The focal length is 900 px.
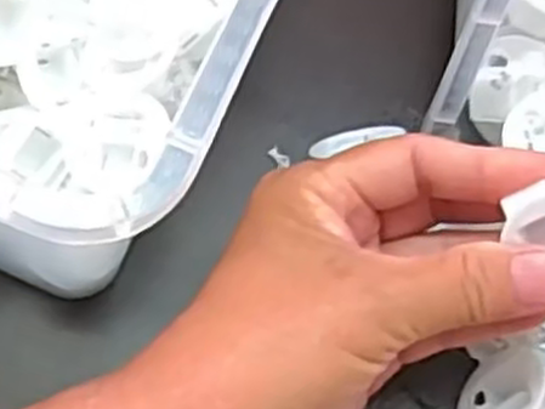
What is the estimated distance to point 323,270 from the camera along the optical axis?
0.807 feet

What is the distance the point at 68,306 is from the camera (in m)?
0.312

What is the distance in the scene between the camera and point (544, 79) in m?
0.309

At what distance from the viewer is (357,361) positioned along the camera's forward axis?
9.35 inches

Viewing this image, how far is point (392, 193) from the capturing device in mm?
271

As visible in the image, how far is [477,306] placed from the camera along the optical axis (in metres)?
0.250
